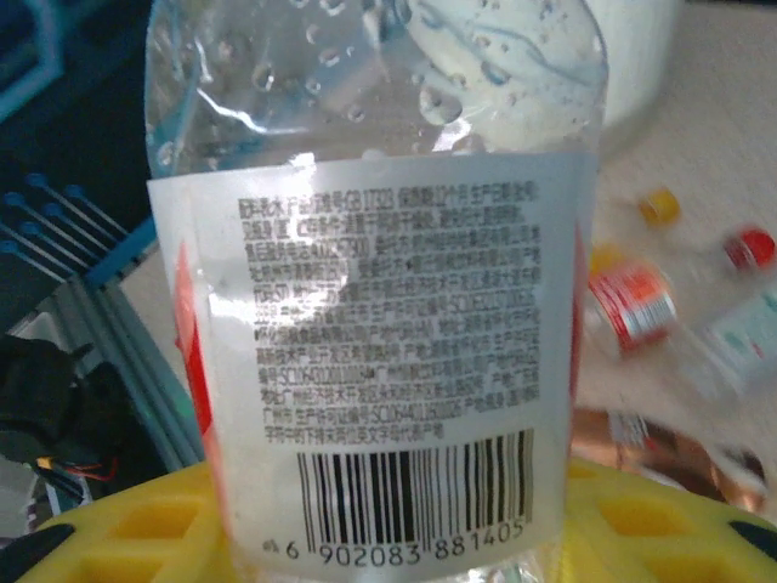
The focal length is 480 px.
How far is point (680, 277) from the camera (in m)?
0.32
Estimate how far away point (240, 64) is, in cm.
5.7
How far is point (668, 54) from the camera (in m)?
0.41
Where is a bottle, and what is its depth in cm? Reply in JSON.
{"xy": [373, 167], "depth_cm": 4.8}
